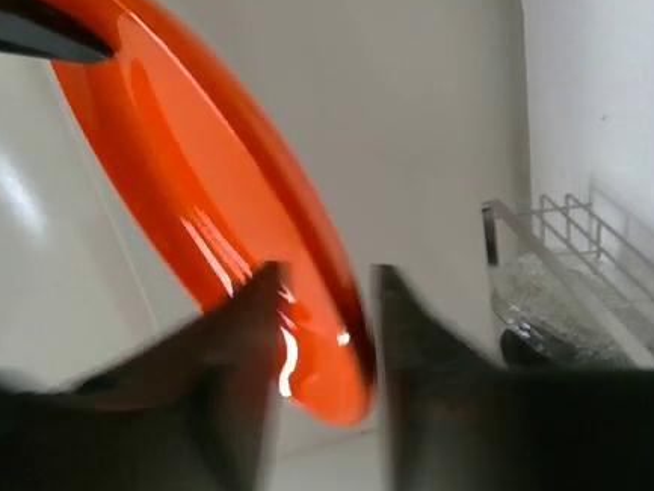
For this image, determine the depth of the spot at pixel 493,67. 70.1cm
If I'm looking through this camera, how far away is the spot at pixel 169,138? 20.7cm
From the camera, how far is the spot at pixel 588,9? 51.8cm
From where this photo was taken, how far away is the spot at pixel 43,251? 73.8cm
How far does the spot at pixel 114,74 lie from the point of view of this shot? 19.3cm
what's the real distance the spot at pixel 588,9 to the spot at pixel 169,138 46.3cm
How far is the spot at pixel 651,133 from me, looking through this camera? 47.6cm
